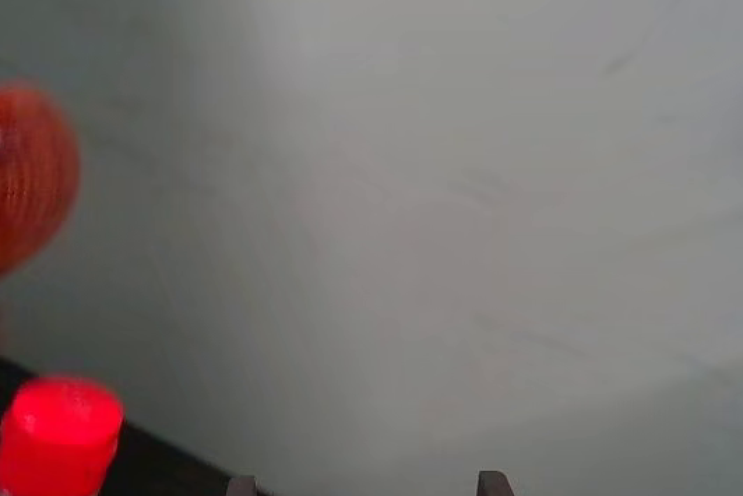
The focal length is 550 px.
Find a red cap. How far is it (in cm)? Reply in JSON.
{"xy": [60, 424], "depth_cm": 14.7}
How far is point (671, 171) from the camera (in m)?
0.591
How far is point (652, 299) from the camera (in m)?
0.622
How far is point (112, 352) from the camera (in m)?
0.766
